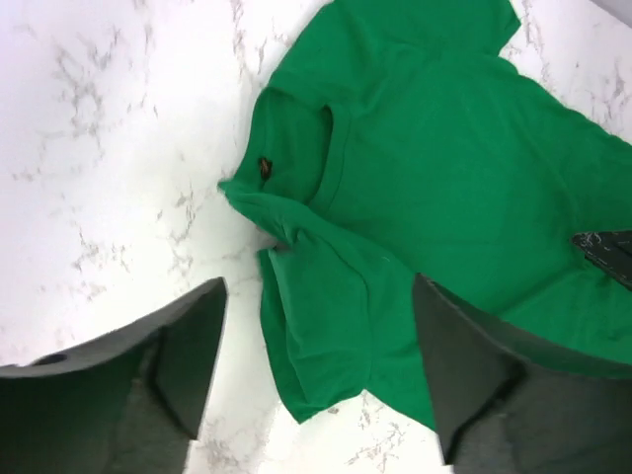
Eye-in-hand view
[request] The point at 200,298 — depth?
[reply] 4.6 inches
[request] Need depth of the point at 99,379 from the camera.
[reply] 2.6 inches
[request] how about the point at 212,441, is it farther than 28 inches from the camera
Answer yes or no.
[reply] no
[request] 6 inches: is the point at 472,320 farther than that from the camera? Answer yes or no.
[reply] no
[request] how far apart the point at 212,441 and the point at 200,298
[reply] 11.1 inches
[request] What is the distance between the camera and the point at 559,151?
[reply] 17.8 inches
